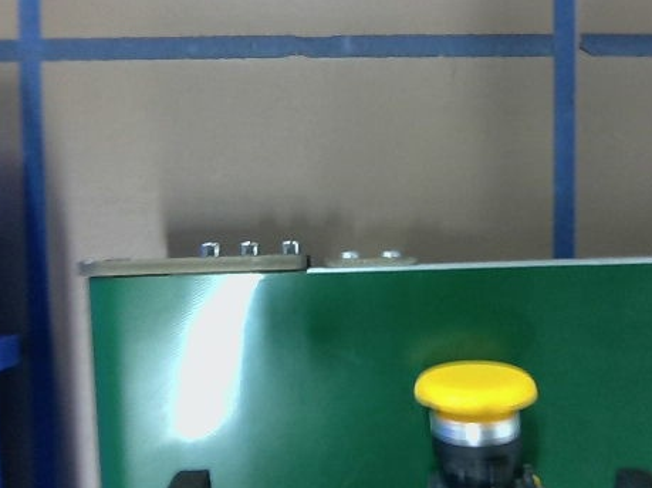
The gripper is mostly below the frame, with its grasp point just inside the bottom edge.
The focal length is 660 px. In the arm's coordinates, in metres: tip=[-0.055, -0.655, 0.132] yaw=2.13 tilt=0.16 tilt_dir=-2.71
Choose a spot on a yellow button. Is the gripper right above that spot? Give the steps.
Yellow button: at (472, 389)
Going straight down, the gripper lands at: (400, 417)
Gap right in the image ≈ 0.024 m
Gap up in the image ≈ 0.011 m
Image right, in the arm's axes = (cos(yaw), sin(yaw)) = (cos(2.13), sin(2.13)) = (-0.531, 0.848)
Image up, in the arm's axes = (-sin(yaw), cos(yaw)) = (-0.848, -0.531)
Move = gap right · image right + gap up · image up = 0.024 · (-0.531, 0.848) + 0.011 · (-0.848, -0.531) = (-0.022, 0.015) m
Target = tip + move = (-0.055, -0.655) + (-0.022, 0.015) = (-0.077, -0.640) m
Length of the move = √((-0.022)² + 0.015²) = 0.027 m
Lined up (within 0.02 m)? 0.027 ≥ 0.02, so no
